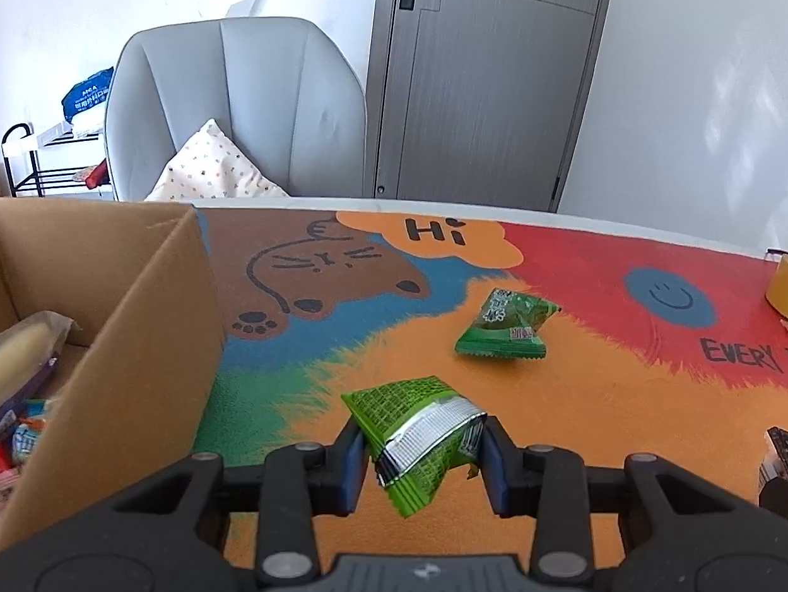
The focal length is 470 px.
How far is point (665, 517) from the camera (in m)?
0.069
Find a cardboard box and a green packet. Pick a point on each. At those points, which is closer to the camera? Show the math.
Cardboard box: pixel (54, 247), depth: about 18.4 cm
Green packet: pixel (510, 318), depth: about 26.6 cm
Depths: 18.4 < 26.6
Answer: cardboard box
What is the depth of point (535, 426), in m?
0.244
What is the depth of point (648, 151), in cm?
126.7
